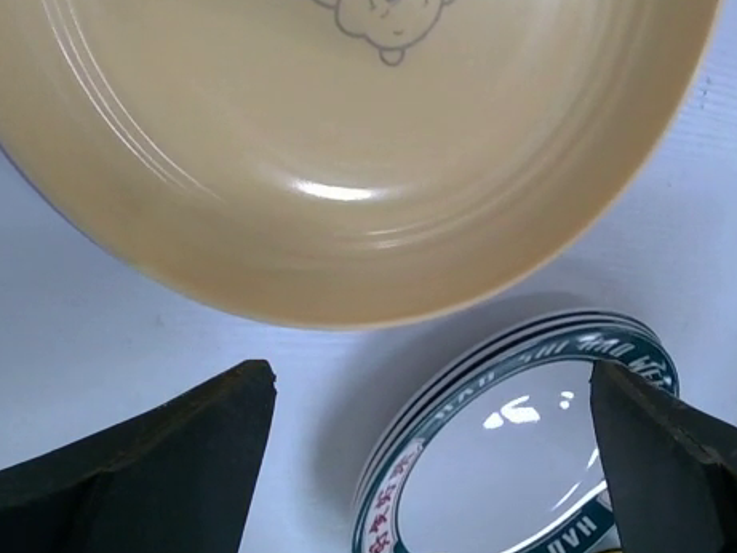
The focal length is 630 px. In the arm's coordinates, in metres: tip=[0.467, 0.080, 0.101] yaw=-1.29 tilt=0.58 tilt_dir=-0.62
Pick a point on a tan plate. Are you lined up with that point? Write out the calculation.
Tan plate: at (325, 119)
Going straight down, the gripper lands at: (340, 263)
Error right in the picture ≈ 0.005 m, after correcting for the viewing angle (in raw pixels, the point is left of the landing spot)
Error up in the picture ≈ 0.041 m
Picture right, in the arm's axes = (cos(yaw), sin(yaw)) = (cos(-1.29), sin(-1.29)) = (0.277, -0.961)
Picture up, in the arm's axes = (-sin(yaw), cos(yaw)) = (0.961, 0.277)
Move = error right * picture right + error up * picture up = 0.005 * (0.277, -0.961) + 0.041 * (0.961, 0.277) = (0.041, 0.007) m
New position = tip + move = (0.467, 0.080) + (0.041, 0.007) = (0.508, 0.087) m
Length of the move = sqrt(0.041^2 + 0.007^2) = 0.042 m
Lined up (within 0.02 m)? 0.042 >= 0.02, so no
